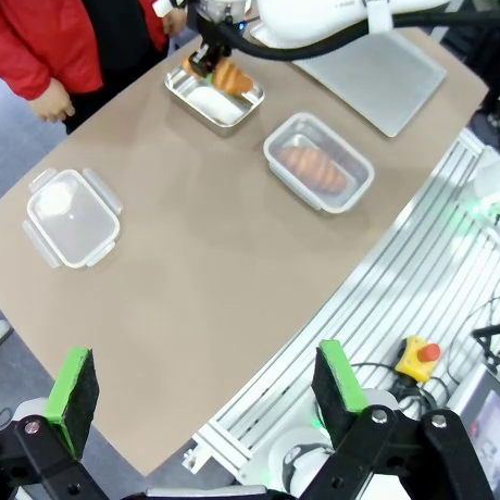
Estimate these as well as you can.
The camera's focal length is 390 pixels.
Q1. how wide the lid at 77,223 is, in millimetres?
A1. Maybe 135 millimetres.

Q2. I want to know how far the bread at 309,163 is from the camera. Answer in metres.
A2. Looks like 0.726 metres.

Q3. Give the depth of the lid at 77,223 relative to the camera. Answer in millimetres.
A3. Roughly 723 millimetres.

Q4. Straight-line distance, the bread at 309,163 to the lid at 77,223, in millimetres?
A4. Estimated: 456 millimetres.

